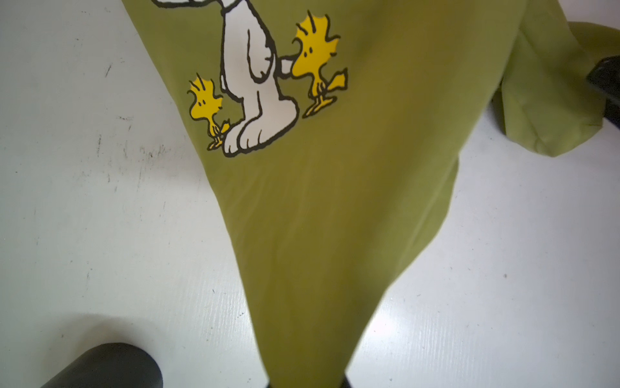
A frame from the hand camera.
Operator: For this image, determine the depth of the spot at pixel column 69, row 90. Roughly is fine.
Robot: 21 cm
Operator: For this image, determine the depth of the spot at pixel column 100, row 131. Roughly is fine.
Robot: 21 cm
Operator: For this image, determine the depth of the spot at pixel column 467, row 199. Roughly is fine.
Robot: 26 cm
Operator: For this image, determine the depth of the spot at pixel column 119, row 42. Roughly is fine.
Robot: 21 cm
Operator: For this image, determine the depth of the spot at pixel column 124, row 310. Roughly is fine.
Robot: 21 cm
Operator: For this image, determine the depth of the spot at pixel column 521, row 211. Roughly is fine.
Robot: 26 cm
